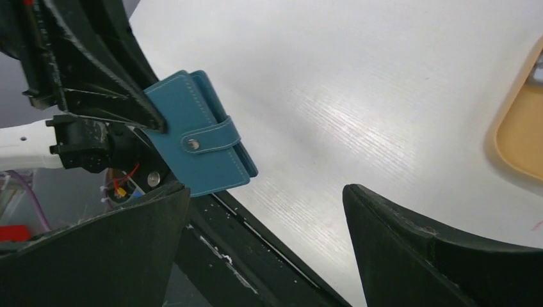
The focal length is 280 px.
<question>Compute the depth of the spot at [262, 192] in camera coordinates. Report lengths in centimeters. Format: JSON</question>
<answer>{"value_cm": 43.6}</answer>
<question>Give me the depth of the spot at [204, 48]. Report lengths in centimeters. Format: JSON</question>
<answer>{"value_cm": 52.6}</answer>
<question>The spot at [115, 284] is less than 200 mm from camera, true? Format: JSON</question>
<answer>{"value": true}</answer>
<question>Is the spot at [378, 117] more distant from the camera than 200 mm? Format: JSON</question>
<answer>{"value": true}</answer>
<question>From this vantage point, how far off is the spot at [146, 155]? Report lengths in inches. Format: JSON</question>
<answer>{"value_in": 20.9}</answer>
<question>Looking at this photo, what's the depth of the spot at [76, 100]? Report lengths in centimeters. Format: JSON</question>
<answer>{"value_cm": 22.0}</answer>
